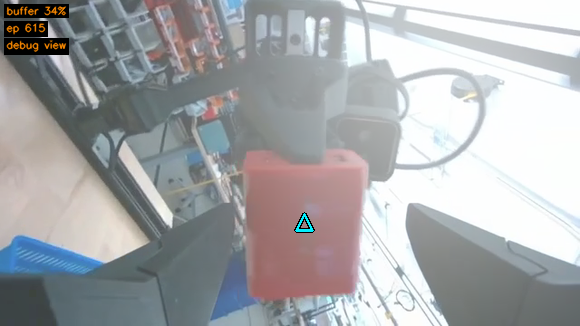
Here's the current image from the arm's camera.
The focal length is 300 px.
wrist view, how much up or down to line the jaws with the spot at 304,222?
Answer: 7 mm down
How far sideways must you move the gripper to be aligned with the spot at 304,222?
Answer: 6 mm left
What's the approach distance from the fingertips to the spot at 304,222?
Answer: 6 mm
